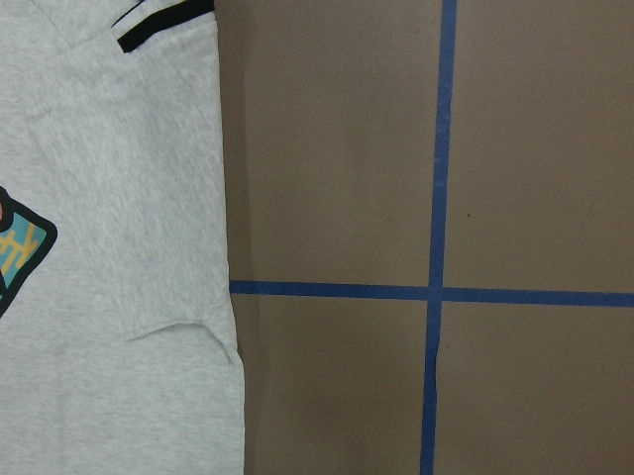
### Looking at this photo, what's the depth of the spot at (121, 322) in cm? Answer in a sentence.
Its depth is about 33.9 cm.

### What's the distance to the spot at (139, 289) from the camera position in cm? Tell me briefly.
Maybe 33.7 cm.

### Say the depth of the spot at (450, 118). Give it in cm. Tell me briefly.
Maybe 32.1 cm.

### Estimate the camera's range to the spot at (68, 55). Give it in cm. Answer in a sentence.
The spot at (68, 55) sits about 32.9 cm away.

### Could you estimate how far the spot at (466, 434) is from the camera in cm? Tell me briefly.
About 33.4 cm from the camera.

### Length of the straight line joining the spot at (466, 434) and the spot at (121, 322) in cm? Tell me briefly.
Just about 26.7 cm.

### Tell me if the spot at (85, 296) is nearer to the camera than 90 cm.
yes

